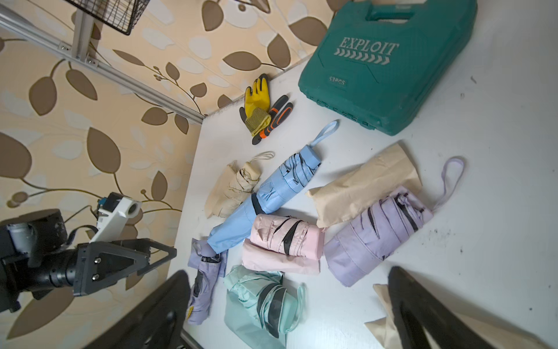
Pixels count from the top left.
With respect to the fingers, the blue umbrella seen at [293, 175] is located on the right.
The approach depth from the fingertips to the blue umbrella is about 0.294 metres.
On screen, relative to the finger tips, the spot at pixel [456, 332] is lower.
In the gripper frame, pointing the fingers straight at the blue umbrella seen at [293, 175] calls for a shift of 0.018 metres to the right and 0.099 metres down.
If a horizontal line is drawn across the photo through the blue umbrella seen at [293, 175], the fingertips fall below it.
